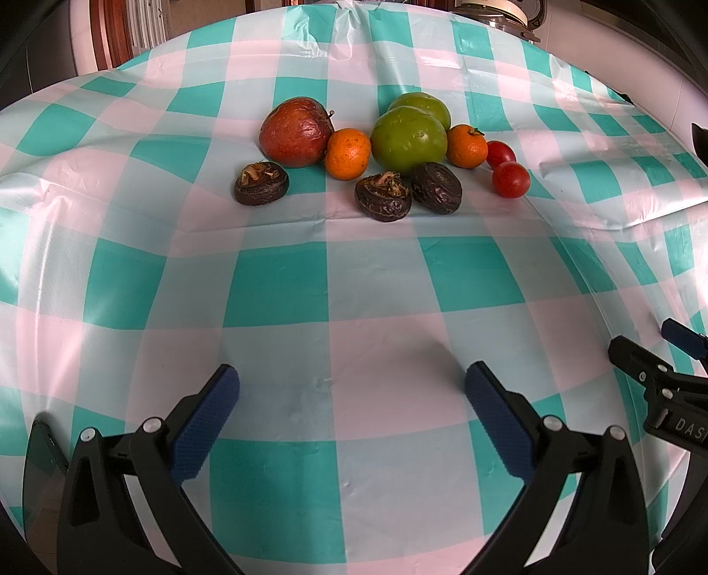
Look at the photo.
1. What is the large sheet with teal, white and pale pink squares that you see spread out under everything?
A checked tablecloth
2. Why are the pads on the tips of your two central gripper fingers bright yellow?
They aren't yellow; the pads on those fingertips are dark blue.
3. How far from the camera would you say the checked tablecloth seen at x=354, y=283 is (centimeters)? Answer in JSON.
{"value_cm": 14.2}
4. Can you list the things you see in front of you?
I see a reddish-brown fruit, two small orange fruits, green round produce, three dark wrinkled items and two small red round ones on a checked cloth, with gripper fingers in front.
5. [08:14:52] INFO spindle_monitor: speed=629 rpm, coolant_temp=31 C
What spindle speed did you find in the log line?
629 rpm
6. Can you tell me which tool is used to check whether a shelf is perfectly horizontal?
A spirit level
7. What distance separates the spot at x=375, y=415 from the camera (centimeters)? Answer in JSON.
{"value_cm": 10.3}
